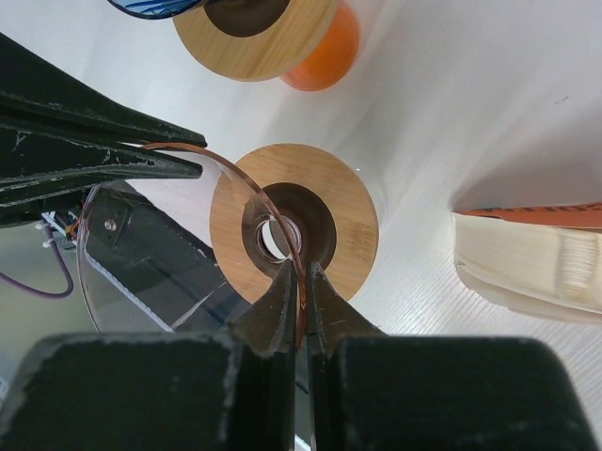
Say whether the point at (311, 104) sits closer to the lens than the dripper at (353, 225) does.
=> Nope.
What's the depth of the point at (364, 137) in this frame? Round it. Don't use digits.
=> Thirty-six centimetres.
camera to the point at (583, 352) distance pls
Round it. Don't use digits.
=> Thirty-three centimetres.
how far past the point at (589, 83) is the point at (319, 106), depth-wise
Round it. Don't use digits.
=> Eight centimetres.
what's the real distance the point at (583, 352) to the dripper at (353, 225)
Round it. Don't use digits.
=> Twenty-seven centimetres.
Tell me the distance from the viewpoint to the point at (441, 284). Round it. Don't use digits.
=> Thirty-six centimetres.
